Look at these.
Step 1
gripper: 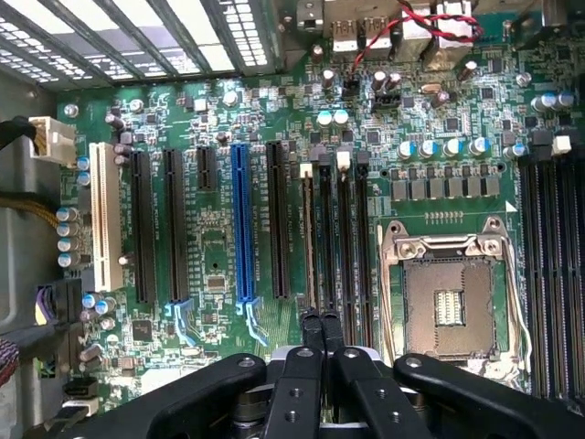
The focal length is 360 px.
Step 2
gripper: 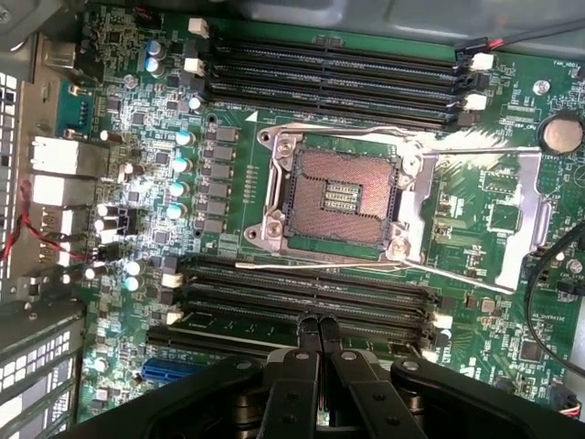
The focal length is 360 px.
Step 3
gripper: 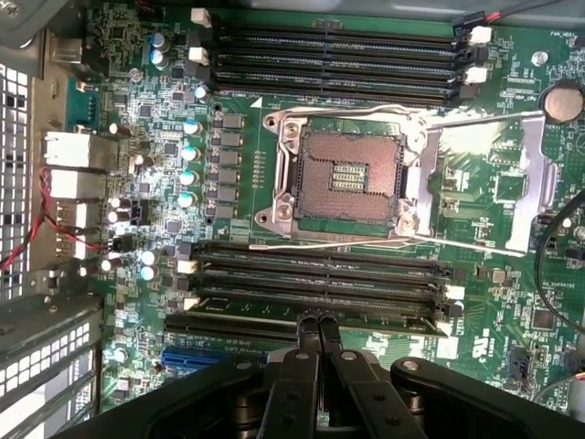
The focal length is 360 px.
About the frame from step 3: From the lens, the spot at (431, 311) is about 20.3 cm away.
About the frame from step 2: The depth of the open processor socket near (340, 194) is 20.2 cm.
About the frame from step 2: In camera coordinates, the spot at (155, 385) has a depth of 21.7 cm.
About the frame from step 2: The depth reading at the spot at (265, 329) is 19.6 cm.
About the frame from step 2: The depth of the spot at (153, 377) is 20.8 cm.
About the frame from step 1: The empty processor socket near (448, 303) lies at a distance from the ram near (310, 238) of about 8.7 cm.
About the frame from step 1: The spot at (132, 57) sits 18.8 cm from the camera.
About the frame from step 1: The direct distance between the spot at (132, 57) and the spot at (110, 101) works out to 4.4 cm.
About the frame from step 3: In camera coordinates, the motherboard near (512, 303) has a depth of 20.7 cm.
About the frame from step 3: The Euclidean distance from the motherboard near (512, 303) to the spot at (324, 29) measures 19.0 cm.
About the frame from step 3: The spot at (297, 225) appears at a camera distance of 20.9 cm.
